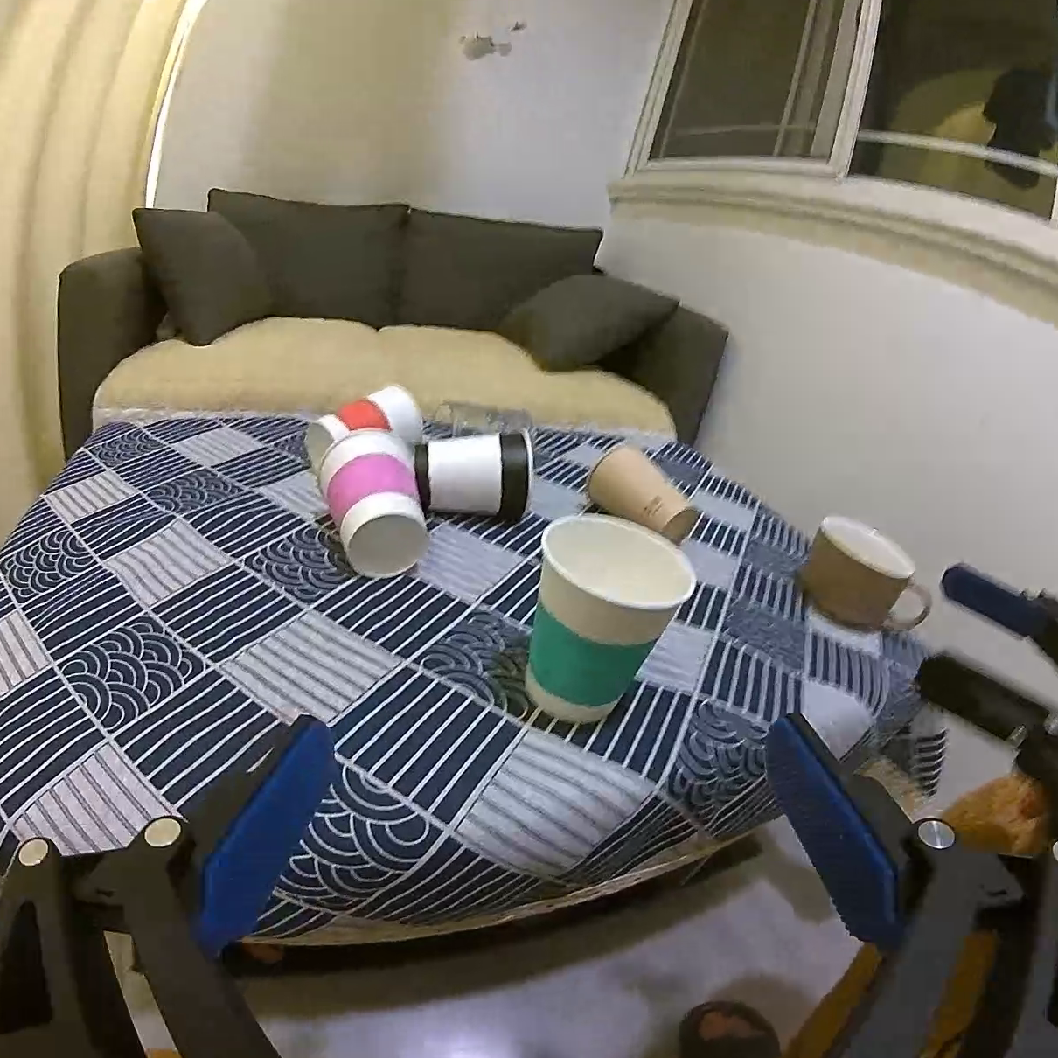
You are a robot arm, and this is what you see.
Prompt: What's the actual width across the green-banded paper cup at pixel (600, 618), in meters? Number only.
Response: 0.062

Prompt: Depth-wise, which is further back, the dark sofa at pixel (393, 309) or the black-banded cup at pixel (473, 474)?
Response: dark sofa

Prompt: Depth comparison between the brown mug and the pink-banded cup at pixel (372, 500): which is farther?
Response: brown mug

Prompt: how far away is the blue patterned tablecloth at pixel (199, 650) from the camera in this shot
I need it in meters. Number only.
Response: 0.251

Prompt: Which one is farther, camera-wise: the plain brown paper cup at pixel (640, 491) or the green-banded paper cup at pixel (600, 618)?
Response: plain brown paper cup

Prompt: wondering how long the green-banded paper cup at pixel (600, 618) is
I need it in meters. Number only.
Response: 0.108

